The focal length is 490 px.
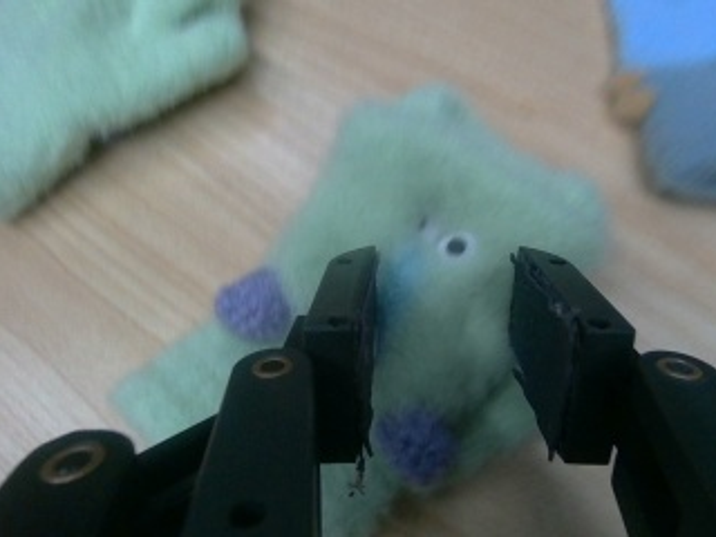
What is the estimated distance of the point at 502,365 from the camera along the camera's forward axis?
93mm

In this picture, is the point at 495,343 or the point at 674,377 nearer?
the point at 674,377

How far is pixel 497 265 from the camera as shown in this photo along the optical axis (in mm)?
96

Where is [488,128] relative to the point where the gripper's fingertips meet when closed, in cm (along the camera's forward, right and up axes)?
(3.4, 2.2, 4.9)

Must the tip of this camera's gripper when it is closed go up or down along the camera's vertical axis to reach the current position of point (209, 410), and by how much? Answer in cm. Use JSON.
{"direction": "down", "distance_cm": 2.2}

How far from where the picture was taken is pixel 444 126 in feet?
0.350

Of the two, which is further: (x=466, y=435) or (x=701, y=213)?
(x=701, y=213)

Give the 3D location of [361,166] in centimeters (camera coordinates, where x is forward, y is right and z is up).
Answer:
(10.3, 0.1, 2.2)

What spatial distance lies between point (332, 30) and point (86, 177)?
0.299ft

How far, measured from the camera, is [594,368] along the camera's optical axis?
0.067m

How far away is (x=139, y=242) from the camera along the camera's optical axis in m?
0.139

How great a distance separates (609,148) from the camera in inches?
5.51

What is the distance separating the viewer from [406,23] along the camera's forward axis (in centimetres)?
16.6

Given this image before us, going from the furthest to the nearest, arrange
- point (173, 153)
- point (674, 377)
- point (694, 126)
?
1. point (173, 153)
2. point (694, 126)
3. point (674, 377)

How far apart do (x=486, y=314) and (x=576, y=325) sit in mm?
26

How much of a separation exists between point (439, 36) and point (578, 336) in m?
0.129

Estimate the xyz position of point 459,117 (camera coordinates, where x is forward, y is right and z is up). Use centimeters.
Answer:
(11.6, 2.5, 3.7)

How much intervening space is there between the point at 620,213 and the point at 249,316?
104 mm

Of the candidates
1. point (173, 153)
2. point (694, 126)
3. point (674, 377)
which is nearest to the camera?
point (674, 377)

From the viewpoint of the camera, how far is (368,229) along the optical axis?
3.97 inches

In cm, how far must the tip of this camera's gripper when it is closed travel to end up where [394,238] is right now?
1.9

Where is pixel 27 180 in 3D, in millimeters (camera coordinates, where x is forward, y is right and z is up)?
(135, -87, 23)

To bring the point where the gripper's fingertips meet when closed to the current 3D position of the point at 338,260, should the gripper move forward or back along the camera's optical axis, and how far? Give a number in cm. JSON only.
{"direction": "back", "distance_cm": 1.8}

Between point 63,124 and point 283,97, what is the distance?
60 millimetres

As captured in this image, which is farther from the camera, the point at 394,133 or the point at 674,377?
the point at 394,133

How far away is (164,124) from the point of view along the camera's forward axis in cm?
15.5

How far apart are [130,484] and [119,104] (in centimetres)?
11.4
